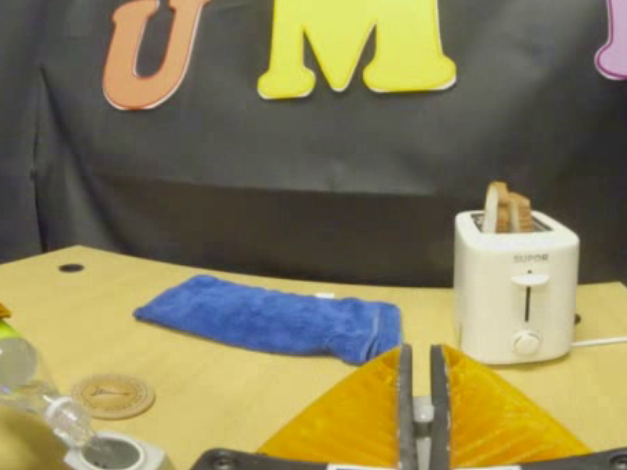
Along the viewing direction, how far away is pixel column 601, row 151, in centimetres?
53.5 centimetres.
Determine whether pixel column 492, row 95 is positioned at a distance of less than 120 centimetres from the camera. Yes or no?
Yes.
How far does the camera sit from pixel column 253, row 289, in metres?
0.733 metres.
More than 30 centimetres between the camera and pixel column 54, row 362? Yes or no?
Yes.
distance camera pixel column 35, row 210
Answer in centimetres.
105.6 centimetres.
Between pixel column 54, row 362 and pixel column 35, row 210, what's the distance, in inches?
29.7 inches.
